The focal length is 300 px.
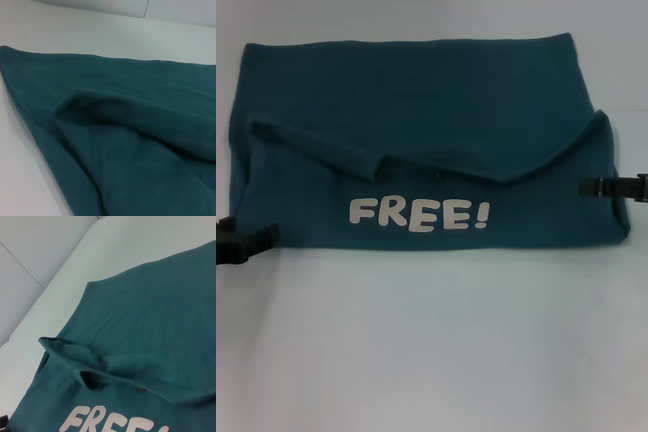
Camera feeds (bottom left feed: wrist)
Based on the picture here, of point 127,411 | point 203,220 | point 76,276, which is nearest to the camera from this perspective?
point 127,411

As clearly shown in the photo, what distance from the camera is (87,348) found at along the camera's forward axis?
21.86 inches

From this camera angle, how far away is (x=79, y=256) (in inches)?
39.44

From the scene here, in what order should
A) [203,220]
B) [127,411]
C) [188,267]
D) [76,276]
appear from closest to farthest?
[127,411]
[188,267]
[203,220]
[76,276]

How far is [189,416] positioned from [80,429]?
6.32 inches

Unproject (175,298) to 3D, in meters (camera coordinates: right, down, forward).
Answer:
(0.110, -0.042, 0.498)

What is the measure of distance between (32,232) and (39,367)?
547 millimetres

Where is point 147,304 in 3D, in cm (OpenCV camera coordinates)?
(6.9, -3.4, 53.7)

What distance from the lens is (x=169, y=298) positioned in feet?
1.663

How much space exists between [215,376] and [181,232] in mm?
404

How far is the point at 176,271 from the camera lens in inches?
21.75

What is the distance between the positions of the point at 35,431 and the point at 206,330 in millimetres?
297

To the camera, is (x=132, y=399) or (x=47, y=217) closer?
(x=132, y=399)

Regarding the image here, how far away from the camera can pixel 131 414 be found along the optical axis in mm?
380

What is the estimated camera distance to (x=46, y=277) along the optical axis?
101.9 centimetres

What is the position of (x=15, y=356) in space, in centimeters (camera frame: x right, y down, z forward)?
(-23.0, 8.2, 75.6)

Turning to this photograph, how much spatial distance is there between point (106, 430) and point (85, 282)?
0.491m

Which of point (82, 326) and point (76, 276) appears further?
point (76, 276)

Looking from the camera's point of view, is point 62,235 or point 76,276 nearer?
point 76,276

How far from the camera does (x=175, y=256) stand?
0.592 meters

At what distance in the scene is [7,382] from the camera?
683 mm

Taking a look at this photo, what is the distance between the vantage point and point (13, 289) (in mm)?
935

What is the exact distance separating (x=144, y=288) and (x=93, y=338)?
0.449 feet
